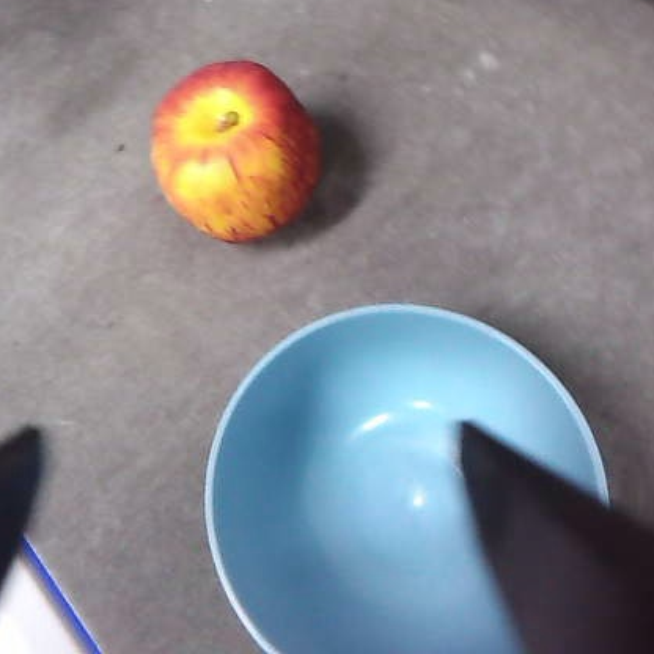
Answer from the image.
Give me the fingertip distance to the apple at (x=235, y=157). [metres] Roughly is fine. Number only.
0.17
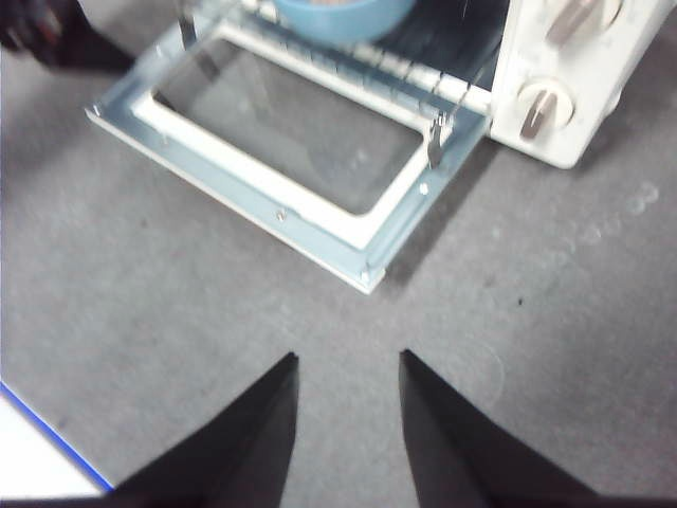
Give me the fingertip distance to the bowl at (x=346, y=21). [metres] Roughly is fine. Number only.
0.24
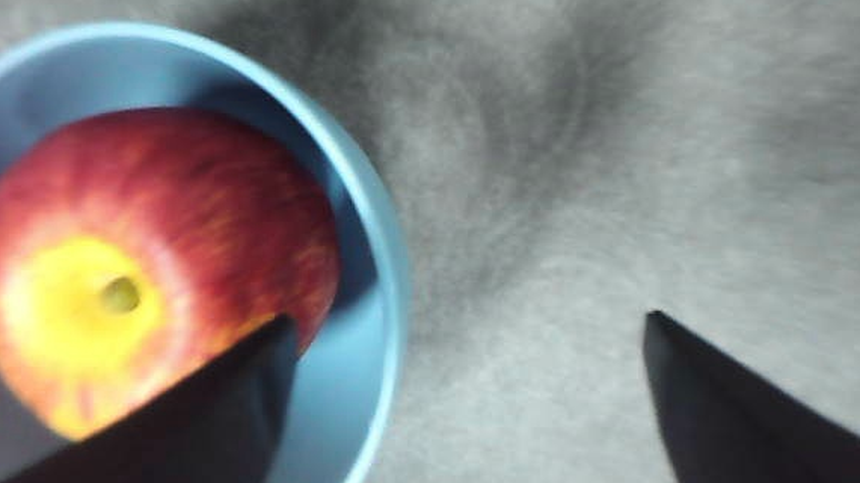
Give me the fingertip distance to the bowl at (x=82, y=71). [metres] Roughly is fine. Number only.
0.11
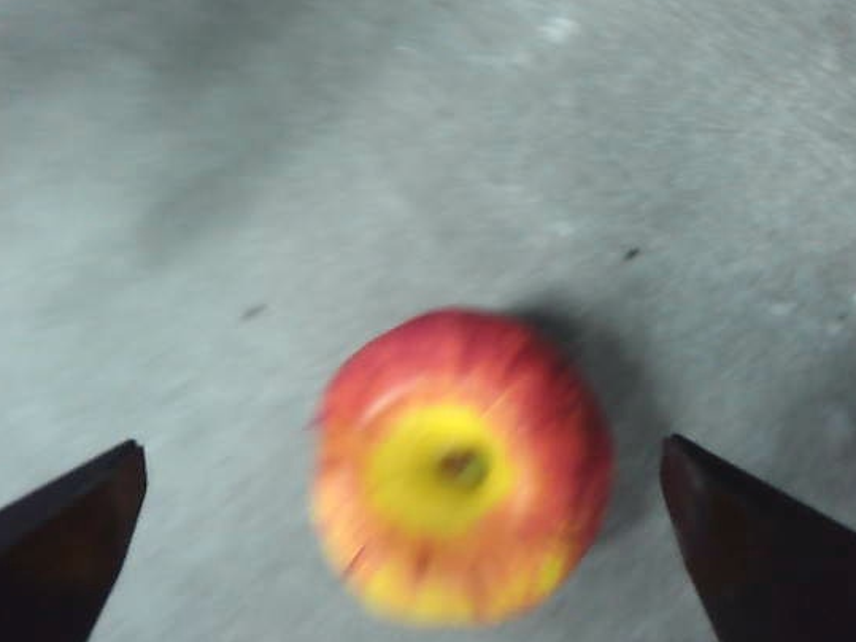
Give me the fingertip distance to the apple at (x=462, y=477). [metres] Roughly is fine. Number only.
0.03
